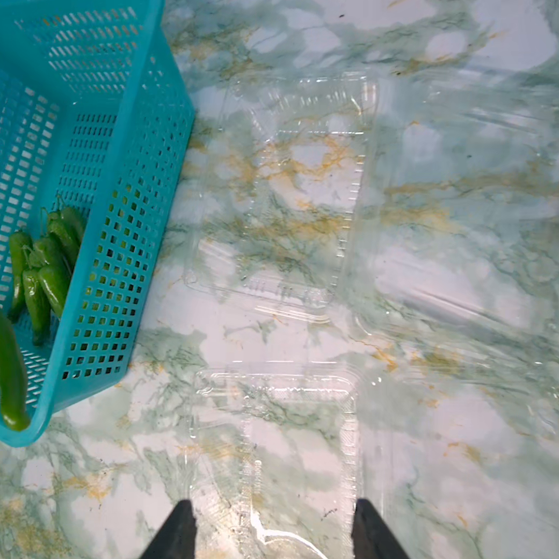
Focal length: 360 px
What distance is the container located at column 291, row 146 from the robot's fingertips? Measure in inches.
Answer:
12.0 inches
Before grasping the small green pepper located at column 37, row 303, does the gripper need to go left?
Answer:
yes
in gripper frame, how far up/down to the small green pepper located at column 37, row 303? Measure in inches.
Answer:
2.9 inches down
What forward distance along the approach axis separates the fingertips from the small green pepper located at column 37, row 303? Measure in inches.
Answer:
11.3 inches
